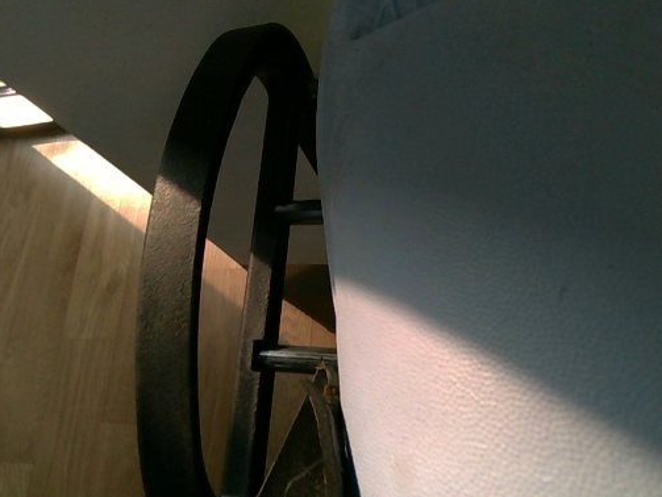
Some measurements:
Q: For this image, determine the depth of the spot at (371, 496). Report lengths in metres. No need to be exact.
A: Around 0.07 metres.
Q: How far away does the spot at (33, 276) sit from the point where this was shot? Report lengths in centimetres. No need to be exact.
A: 85 centimetres.
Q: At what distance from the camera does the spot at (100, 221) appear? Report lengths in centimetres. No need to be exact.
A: Estimated at 86 centimetres.
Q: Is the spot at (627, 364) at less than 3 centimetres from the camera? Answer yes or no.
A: no
